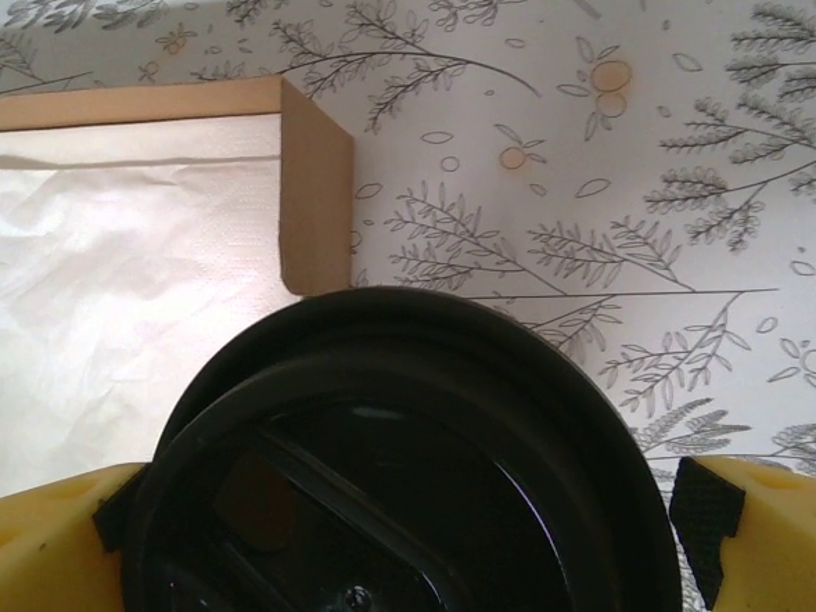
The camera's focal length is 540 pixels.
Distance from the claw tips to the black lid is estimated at 2.3 centimeters.
